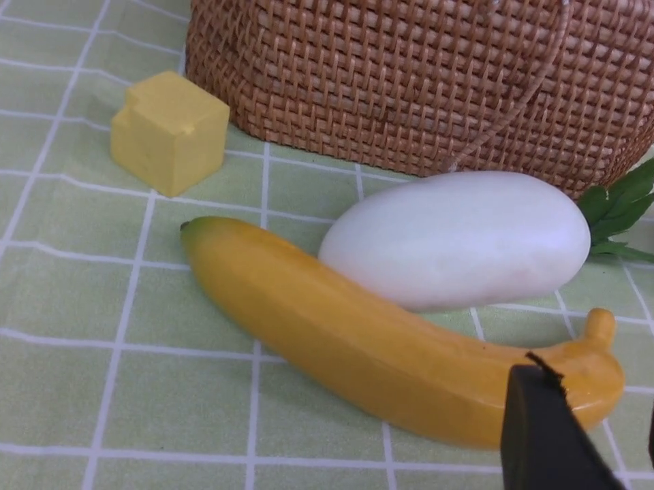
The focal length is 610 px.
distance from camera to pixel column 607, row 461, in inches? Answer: approximately 9.4 in
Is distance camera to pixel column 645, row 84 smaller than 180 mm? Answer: no
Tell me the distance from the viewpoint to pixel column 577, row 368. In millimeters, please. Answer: approximately 229 mm
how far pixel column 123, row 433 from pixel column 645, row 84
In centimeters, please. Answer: approximately 27.3 cm
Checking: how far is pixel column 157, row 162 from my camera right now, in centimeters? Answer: approximately 28.0 cm
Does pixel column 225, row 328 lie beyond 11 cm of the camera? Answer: yes
